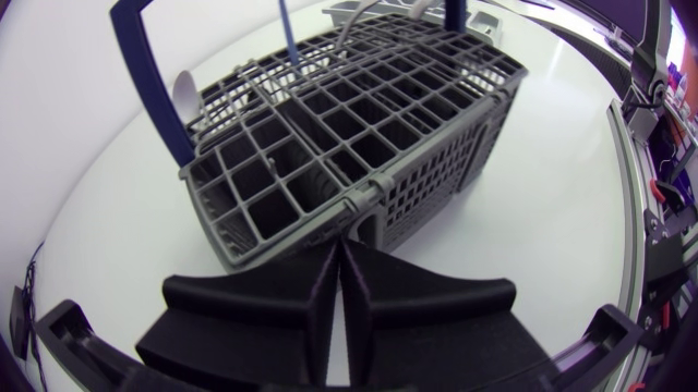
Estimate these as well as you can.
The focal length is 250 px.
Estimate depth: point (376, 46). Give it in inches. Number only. 6.5
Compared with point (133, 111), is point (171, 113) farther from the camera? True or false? False
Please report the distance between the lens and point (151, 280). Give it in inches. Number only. 7.7
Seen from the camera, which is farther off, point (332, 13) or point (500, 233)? point (332, 13)
